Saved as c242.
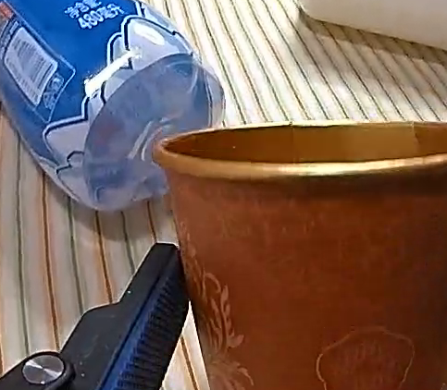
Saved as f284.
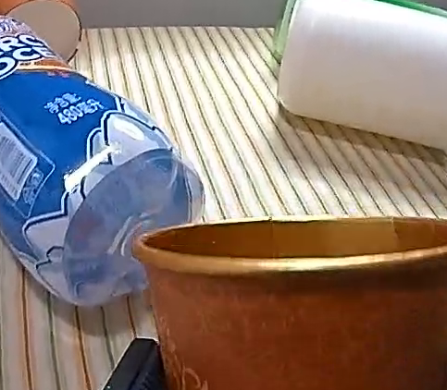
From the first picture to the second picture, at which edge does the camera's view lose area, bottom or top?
Bottom.

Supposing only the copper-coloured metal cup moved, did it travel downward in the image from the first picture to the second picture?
Yes.

